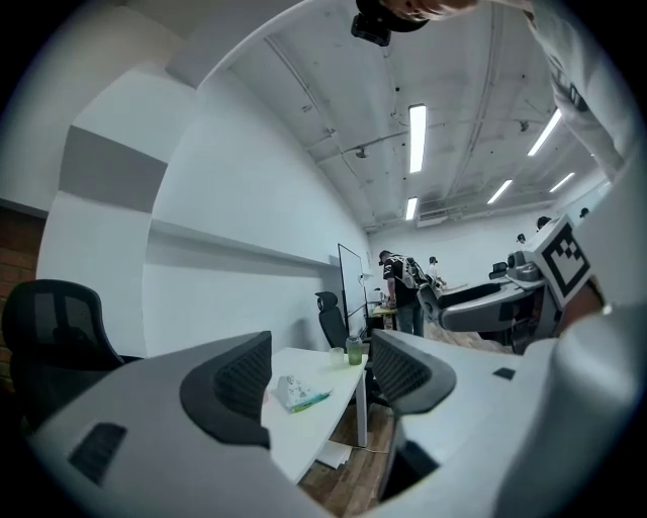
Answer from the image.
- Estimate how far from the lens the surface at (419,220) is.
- 3.92 meters
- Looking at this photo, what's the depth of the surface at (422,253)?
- 4.06 meters
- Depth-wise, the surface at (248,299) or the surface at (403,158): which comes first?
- The surface at (248,299)
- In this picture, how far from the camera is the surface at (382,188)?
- 3.06 meters
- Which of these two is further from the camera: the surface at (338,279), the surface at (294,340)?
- The surface at (338,279)
